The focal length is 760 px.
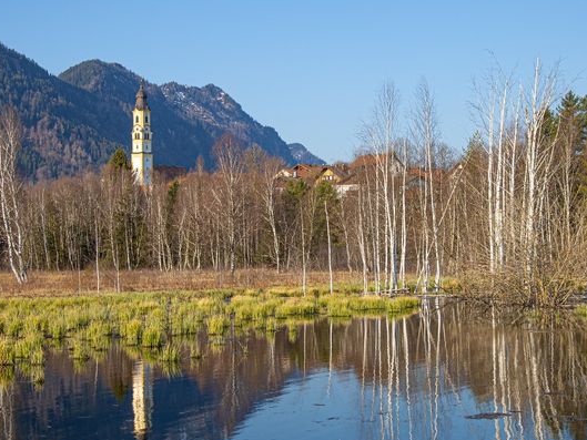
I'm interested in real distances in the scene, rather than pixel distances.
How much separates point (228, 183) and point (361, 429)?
3242 centimetres

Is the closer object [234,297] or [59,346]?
[59,346]

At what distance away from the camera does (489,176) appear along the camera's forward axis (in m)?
29.9

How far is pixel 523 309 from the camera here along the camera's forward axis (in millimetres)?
24838

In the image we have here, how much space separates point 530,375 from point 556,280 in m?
9.15

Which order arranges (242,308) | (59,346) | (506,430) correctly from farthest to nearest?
(242,308) → (59,346) → (506,430)

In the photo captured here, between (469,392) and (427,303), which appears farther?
(427,303)

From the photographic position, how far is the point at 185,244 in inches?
2395

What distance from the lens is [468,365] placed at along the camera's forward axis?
1715cm

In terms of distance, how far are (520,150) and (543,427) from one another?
30592 mm

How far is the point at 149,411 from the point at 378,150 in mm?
24741

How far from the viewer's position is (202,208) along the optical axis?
60336mm

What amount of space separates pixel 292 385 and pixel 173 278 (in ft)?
95.2

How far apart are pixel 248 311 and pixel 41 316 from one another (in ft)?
23.3

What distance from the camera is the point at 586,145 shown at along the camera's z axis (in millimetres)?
47999

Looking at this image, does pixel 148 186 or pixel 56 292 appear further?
pixel 148 186

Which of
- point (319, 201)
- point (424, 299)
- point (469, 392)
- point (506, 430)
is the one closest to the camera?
point (506, 430)

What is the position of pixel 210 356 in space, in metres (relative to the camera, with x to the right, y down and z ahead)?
(-2.11, 3.47, 19.40)

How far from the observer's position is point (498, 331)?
22256 millimetres

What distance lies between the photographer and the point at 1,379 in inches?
671

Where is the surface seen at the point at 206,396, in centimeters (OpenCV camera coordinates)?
(-168, 344, 1487)

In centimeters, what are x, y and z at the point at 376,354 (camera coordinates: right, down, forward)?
(216, 348, 1959)

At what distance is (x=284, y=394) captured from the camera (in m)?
15.2
